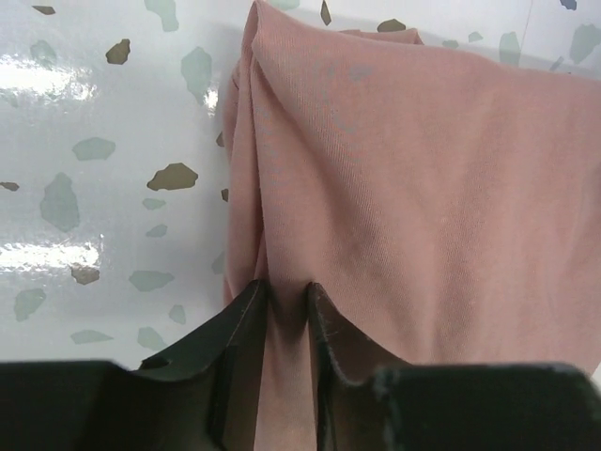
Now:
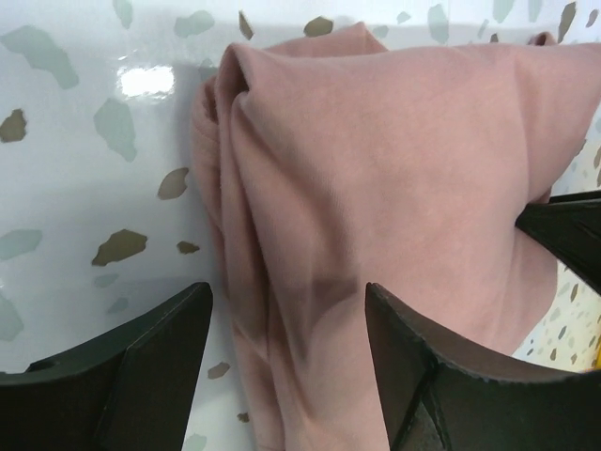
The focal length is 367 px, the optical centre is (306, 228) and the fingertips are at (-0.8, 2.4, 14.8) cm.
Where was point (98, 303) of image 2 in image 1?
[142, 222]
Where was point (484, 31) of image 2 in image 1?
[557, 67]
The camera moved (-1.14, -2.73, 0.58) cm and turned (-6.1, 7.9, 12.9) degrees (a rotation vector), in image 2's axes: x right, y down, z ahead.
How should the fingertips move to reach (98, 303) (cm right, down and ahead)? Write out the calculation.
Same point in image 1: (142, 222)
Lens distortion: small
Without the rotation = (142, 222) rotated by (6.1, -7.9, -12.9) degrees = (75, 227)
Shift in y = 227 - 303 = -76 px
Pixels from centre = 227 - 228 = -1 px
Depth = (focal length * move down - pixels from centre * move ahead) / shift = (367 * (-2.73) - (-1) * 0.58) / (-76) = (-1001.91 - (-0.58)) / (-76) = -1001.33 / (-76) = 13.2 cm
Right of the camera = (x - centre x) * depth / focal length = (98 - 306) * 13.2 / 367 = -7.5 cm
Down from the camera = (y - centre y) * depth / focal length = (303 - 228) * 13.2 / 367 = 2.7 cm
From the fingertips = (right, down, depth) - fingertips = (-7.5, 2.7, 13.2) - (-0.8, 2.4, 14.8) = (-6.7, 0.3, -1.6) cm
Between the fingers? no
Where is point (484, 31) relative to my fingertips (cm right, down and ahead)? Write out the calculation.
Same point in image 1: (557, 67)
Lens distortion: small
Without the rotation = (557, 67) rotated by (6.1, -7.9, -12.9) degrees = (457, -14)
Shift in y = -14 - 31 = -45 px
Pixels from centre = -14 - 228 = -242 px
Depth = (focal length * move down - pixels from centre * move ahead) / shift = (367 * (-2.73) - (-242) * 0.58) / (-45) = (-1001.91 - (-140.36)) / (-45) = -861.55 / (-45) = 19.1 cm
Right of the camera: about 9.4 cm
Down from the camera: about -10.4 cm
From the fingertips = (right, down, depth) - fingertips = (9.4, -10.4, 19.1) - (-0.8, 2.4, 14.8) = (10.2, -12.8, 4.3) cm
Between the fingers? no
